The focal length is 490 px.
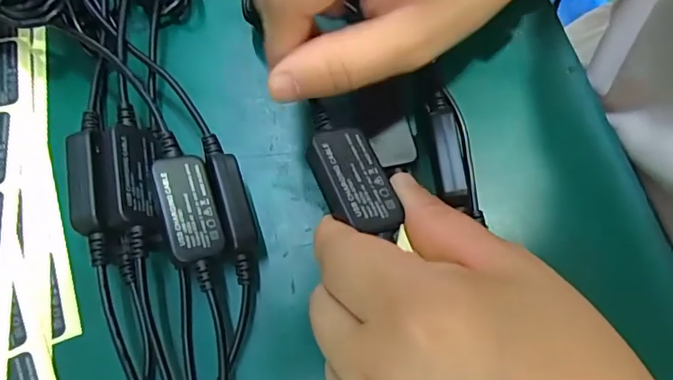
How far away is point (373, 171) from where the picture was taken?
17.2 cm

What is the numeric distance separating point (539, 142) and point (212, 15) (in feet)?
0.585

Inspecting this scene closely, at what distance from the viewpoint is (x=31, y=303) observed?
0.205 meters

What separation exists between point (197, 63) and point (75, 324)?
0.135 m

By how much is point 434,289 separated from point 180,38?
0.201m

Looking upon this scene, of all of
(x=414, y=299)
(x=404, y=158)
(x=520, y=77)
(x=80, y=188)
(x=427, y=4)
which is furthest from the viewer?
(x=520, y=77)

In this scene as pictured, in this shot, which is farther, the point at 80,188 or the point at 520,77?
the point at 520,77

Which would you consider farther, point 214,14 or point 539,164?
point 214,14

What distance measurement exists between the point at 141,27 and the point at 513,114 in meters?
0.192

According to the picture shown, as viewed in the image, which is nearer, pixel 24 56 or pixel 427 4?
pixel 427 4

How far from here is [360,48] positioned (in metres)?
0.164

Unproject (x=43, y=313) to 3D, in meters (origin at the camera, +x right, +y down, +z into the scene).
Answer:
(-0.122, 0.052, 0.204)

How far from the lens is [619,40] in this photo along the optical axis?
253mm

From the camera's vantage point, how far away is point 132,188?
0.192 metres

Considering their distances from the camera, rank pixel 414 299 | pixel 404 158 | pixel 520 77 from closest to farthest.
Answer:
pixel 414 299
pixel 404 158
pixel 520 77

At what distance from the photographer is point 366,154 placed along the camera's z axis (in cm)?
17.5

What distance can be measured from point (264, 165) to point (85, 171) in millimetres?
74

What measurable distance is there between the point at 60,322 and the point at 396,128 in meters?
0.164

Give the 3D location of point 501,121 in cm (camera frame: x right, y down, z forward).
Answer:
(7.9, -3.3, 23.3)

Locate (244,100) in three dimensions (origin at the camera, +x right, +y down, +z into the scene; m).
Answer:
(-0.045, -0.044, 0.241)

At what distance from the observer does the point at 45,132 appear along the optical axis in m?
0.233

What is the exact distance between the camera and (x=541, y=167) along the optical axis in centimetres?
22.8

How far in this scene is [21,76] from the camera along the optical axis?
24.0 cm
